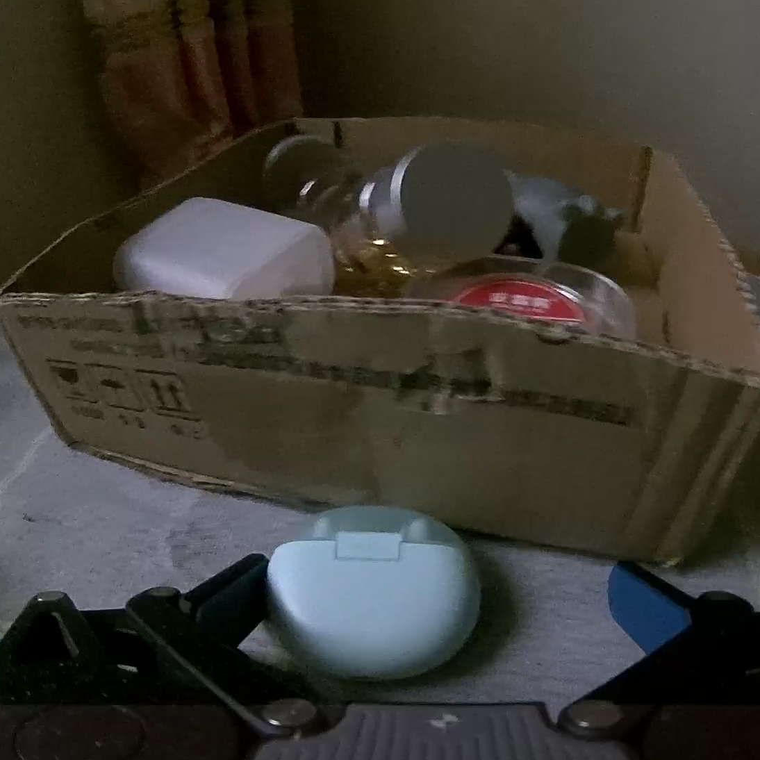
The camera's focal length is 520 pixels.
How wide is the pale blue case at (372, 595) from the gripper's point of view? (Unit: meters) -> 0.054
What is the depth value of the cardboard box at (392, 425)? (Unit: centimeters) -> 12.6
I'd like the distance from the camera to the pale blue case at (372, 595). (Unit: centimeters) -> 12.2
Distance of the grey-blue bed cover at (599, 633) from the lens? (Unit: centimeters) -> 13.8
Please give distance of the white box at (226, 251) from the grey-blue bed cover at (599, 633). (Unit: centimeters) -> 18.3
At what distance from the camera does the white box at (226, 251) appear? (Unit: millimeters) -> 175
